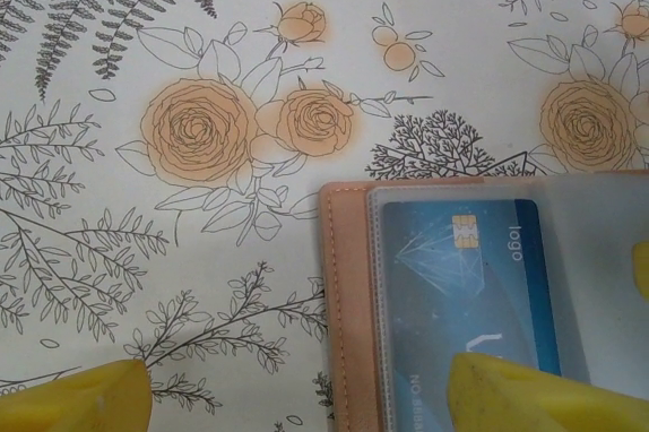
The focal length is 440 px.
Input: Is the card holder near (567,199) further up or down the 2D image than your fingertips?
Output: up
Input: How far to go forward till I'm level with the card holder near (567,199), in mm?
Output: 70
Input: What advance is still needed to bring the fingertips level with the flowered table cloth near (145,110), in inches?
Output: 3.4
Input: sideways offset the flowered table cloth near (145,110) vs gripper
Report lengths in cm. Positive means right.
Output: -5.3
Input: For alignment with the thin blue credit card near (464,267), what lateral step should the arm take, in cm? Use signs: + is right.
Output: +5.4
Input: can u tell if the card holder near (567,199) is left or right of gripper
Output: right
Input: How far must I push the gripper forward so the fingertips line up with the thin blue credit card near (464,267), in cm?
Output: 5.2
